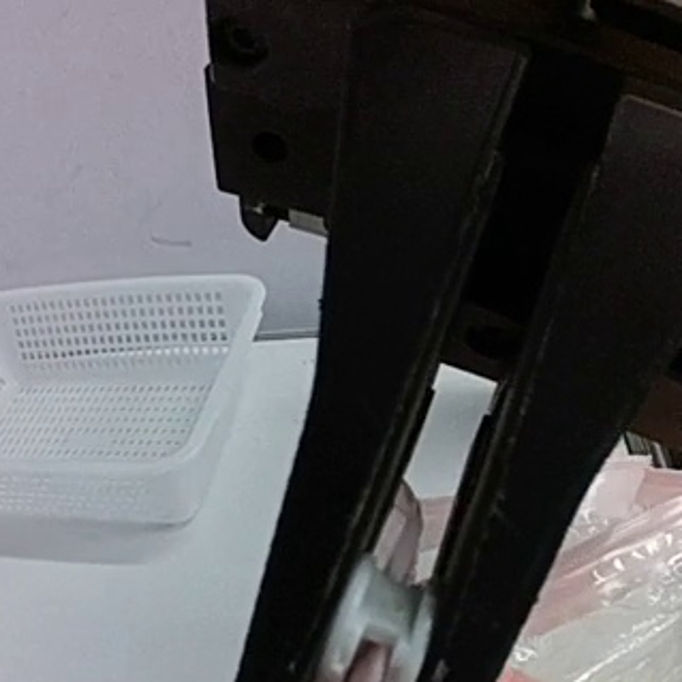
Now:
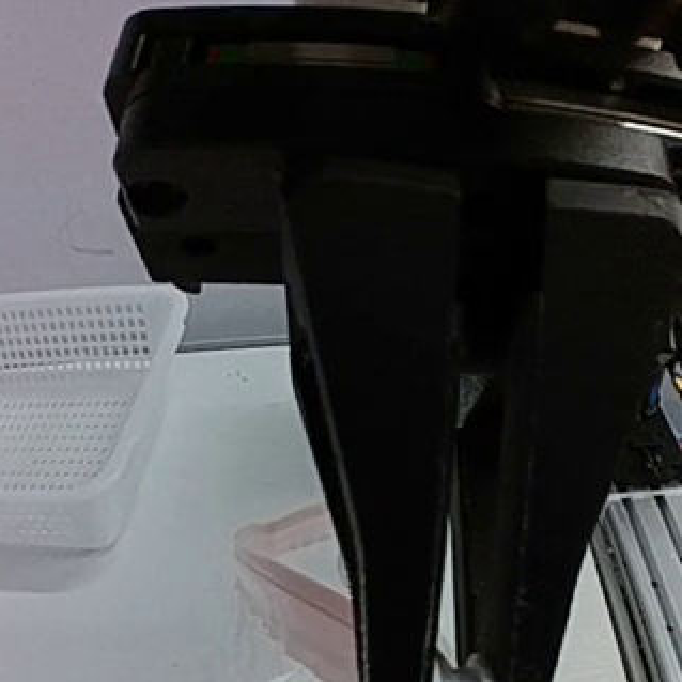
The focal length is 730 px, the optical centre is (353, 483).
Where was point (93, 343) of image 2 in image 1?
[171, 329]
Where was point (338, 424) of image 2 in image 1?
moved
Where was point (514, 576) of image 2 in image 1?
moved
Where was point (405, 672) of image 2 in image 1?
moved
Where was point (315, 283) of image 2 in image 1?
moved
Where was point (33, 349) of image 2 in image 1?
[113, 335]
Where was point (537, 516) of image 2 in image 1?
moved
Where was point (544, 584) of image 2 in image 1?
moved
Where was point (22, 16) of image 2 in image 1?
[102, 16]
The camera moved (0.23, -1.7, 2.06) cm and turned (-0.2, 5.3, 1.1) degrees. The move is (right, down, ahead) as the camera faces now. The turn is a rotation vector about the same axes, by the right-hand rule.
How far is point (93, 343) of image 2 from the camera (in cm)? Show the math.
Match in image 1: (171, 329)
Lens distortion: too large to triangulate
Depth ≈ 66.3 cm
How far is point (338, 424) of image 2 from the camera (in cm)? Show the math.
Match in image 1: it moved, so can't triangulate
Depth ≈ 8.2 cm
